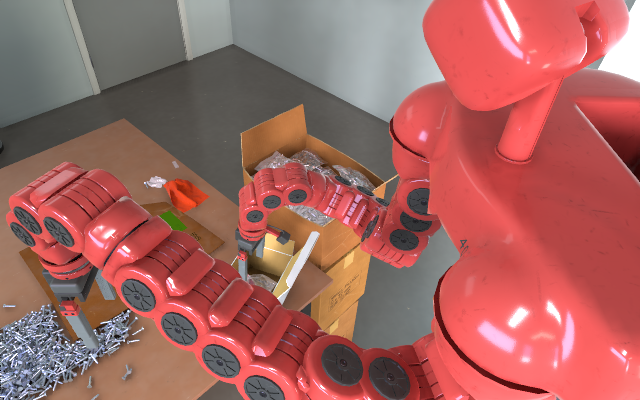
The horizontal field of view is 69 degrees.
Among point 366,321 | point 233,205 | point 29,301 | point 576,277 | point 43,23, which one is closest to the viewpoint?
point 576,277

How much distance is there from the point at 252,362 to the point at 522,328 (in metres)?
0.27

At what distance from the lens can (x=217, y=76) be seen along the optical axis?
382.0cm

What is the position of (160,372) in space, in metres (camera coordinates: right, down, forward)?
(-0.403, 0.435, 1.167)

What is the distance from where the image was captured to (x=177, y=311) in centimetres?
49.4

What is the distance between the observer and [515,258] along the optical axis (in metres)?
0.44

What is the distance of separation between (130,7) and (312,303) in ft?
9.50

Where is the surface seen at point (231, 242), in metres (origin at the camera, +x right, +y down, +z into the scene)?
(-0.286, 0.138, 1.496)

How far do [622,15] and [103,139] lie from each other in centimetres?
184.7

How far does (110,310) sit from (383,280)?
139.6cm

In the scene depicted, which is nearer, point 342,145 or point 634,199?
point 634,199

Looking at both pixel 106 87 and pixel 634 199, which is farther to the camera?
pixel 106 87

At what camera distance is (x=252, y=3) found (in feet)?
12.55

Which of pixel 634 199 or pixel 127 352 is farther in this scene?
pixel 127 352

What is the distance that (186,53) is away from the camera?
13.002 feet

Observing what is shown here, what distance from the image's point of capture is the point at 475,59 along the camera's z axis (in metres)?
0.43

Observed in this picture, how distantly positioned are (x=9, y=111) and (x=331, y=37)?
229.6 cm

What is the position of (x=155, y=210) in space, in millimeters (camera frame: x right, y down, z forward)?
(-562, 36, 1579)

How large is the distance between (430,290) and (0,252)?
179.7 cm

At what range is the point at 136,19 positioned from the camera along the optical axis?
349.8 cm

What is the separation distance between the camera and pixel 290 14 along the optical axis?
357.8 centimetres

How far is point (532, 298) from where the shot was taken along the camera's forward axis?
0.41 m

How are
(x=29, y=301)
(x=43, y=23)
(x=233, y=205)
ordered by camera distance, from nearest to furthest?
(x=29, y=301) → (x=233, y=205) → (x=43, y=23)
